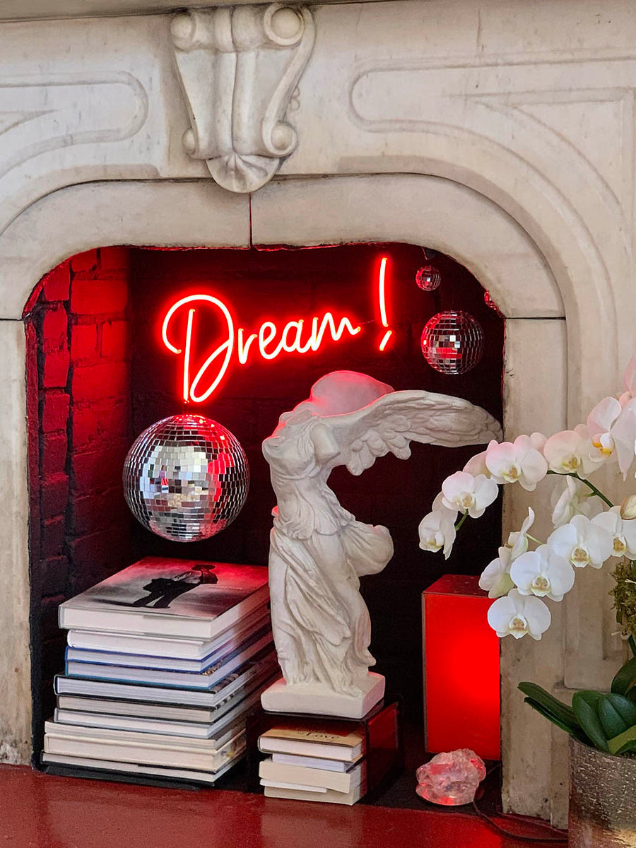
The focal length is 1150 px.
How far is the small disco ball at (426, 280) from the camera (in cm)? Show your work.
Edges: (427, 265), (427, 292)
Actual size ~ 7.2 cm
Apparent size = 292 - 265 = 27 px
Depth = focal length * actual size / apparent size = 1150 * 7.2 / 27 = 306.7 cm
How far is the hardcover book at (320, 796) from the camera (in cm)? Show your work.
Edges: (264, 795), (364, 795)
Actual size ~ 23.1 cm
Apparent size = 364 - 264 = 100 px
Depth = focal length * actual size / apparent size = 1150 * 23.1 / 100 = 265.6 cm
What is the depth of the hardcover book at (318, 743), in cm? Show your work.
Edges: (259, 736), (365, 748)
Actual size ~ 24.6 cm
Apparent size = sqrt((365 - 259)**2 + (748 - 736)**2) = 107 px
Depth = focal length * actual size / apparent size = 1150 * 24.6 / 107 = 264.4 cm
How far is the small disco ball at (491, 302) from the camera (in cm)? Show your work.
Edges: (484, 290), (501, 317)
Actual size ~ 7.9 cm
Apparent size = sqrt((501 - 484)**2 + (317 - 290)**2) = 32 px
Depth = focal length * actual size / apparent size = 1150 * 7.9 / 32 = 283.9 cm
